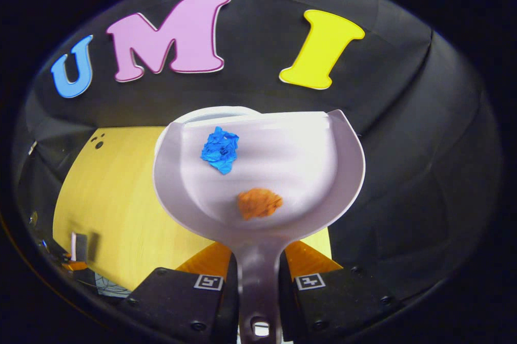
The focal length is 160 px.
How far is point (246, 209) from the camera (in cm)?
15.4
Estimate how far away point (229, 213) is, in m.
0.154
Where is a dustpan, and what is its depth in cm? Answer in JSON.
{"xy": [317, 180], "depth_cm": 15.9}
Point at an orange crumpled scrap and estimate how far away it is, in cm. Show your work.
Position in the image: (260, 203)
Opposite edges: (238, 206), (281, 198)
Size in the image = √((281 - 238)² + (206 - 198)²) = 44 px
Actual size ≈ 4.4 cm
Depth = focal length × actual size / size in the image = 160 × 4.4 / 44 = 16.0 cm
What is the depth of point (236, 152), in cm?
17.7
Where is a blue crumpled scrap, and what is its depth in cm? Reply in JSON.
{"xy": [220, 149], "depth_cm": 17.4}
